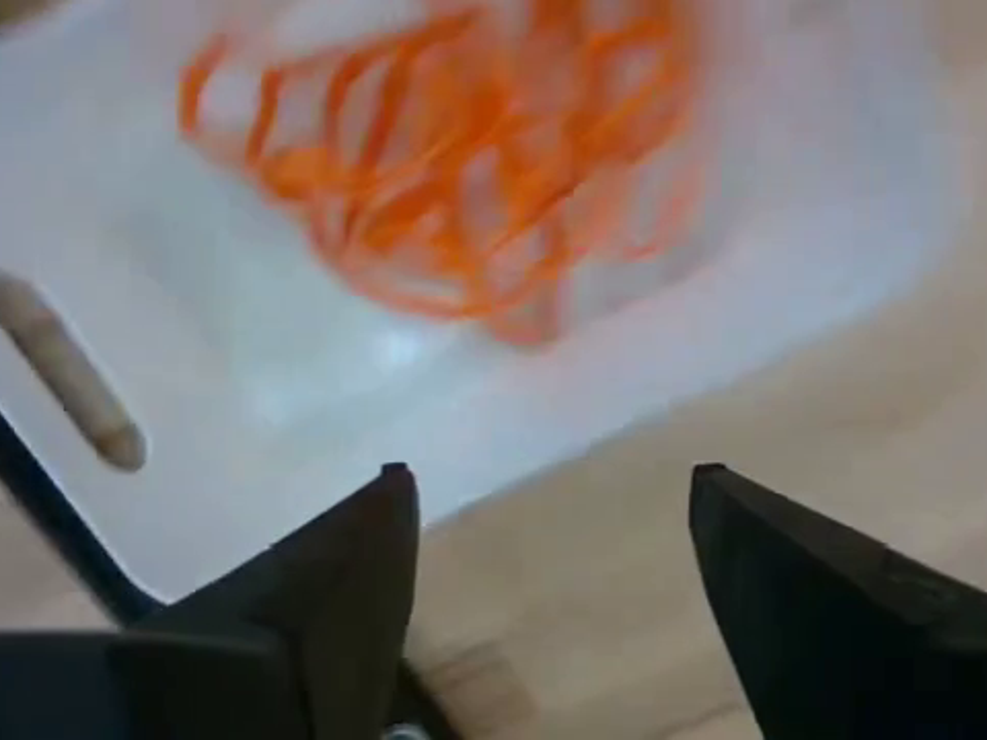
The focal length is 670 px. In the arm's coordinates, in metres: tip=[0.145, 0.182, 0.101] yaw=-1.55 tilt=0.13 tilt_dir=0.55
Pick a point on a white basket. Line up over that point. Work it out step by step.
White basket: pixel (142, 245)
Going straight down, the gripper lands at: (552, 355)
Error right in the picture ≈ -0.131 m
Error up in the picture ≈ 0.037 m
Picture right, in the arm's axes = (cos(yaw), sin(yaw)) = (cos(-1.55), sin(-1.55)) = (0.021, -1.000)
Picture up, in the arm's axes = (-sin(yaw), cos(yaw)) = (1.000, 0.021)
Move = error right * picture right + error up * picture up = -0.131 * (0.021, -1.000) + 0.037 * (1.000, 0.021) = (0.034, 0.132) m
Goal = tip + move = (0.145, 0.182) + (0.034, 0.132) = (0.179, 0.314) m
Length of the move = sqrt(0.034^2 + 0.132^2) = 0.136 m
Lined up before the move (within 0.02 m)? 0.136 >= 0.02, so no
